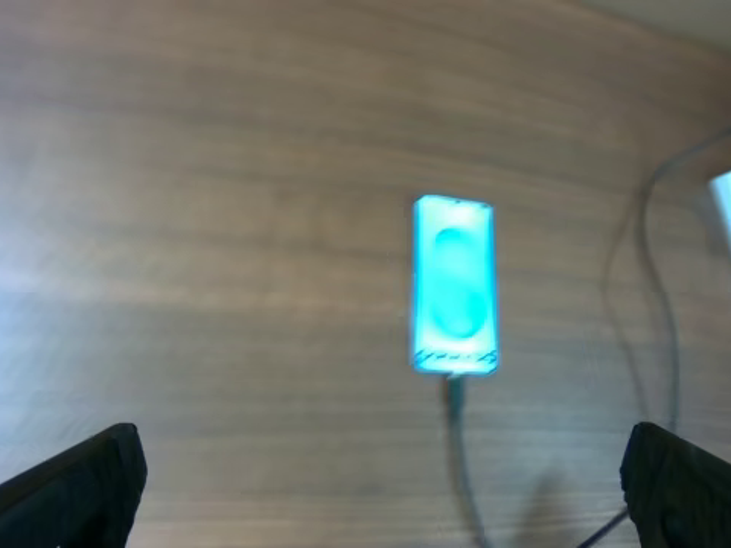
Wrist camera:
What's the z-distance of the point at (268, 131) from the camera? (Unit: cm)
Somewhere near 39.9 cm.

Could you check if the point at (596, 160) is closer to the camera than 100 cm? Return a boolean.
True

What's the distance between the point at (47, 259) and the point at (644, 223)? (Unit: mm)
524 mm or so.

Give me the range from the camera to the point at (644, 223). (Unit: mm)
I'd say 495 mm.

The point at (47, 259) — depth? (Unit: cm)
The camera is 32.8 cm from the point at (47, 259).

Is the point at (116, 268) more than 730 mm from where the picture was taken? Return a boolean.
False

